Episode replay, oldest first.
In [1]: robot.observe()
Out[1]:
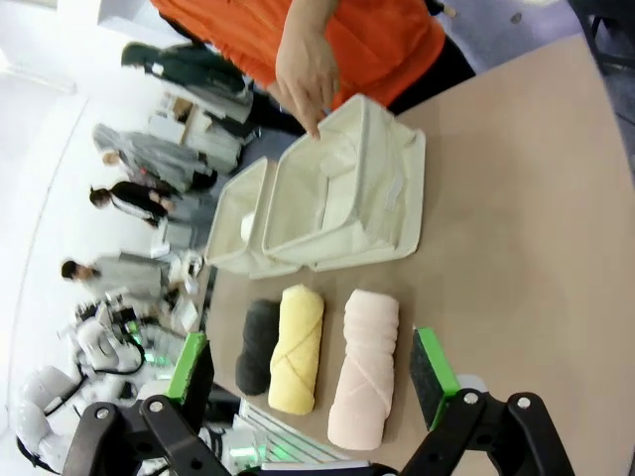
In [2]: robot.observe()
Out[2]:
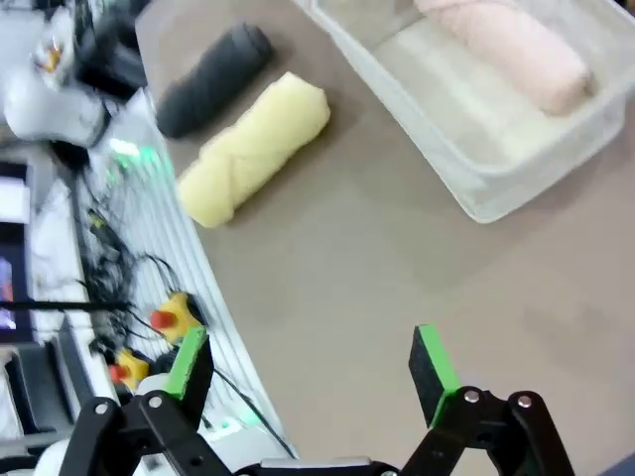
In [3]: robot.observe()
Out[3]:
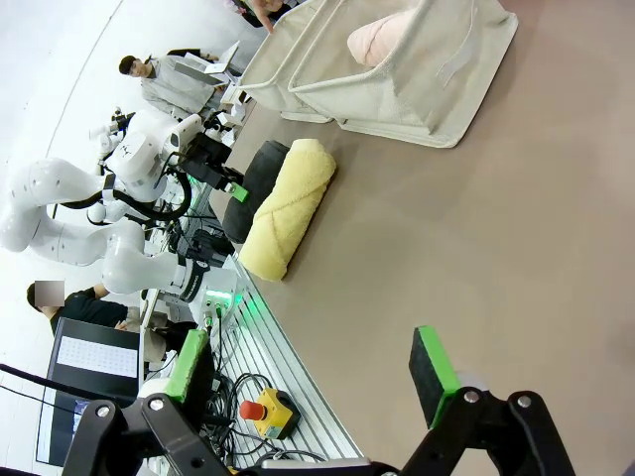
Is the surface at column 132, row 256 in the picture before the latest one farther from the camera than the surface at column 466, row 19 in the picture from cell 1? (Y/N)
N.
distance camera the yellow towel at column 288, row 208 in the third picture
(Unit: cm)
About 52.7 centimetres.
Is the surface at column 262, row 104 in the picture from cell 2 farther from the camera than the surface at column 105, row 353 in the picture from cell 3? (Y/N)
N.
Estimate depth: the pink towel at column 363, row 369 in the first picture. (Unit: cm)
About 44.7 centimetres.
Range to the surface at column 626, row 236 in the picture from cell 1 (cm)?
About 26.4 centimetres.
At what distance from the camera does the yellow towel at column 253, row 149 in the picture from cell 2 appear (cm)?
About 39.8 centimetres.
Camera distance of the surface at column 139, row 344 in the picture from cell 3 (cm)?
About 122.9 centimetres.
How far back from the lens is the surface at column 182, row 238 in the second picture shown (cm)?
About 73.3 centimetres.
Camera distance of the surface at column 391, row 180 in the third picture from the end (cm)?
About 49.0 centimetres.
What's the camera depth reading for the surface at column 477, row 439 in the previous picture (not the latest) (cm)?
About 8.9 centimetres.
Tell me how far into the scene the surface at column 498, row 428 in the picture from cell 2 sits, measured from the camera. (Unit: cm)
About 8.5 centimetres.
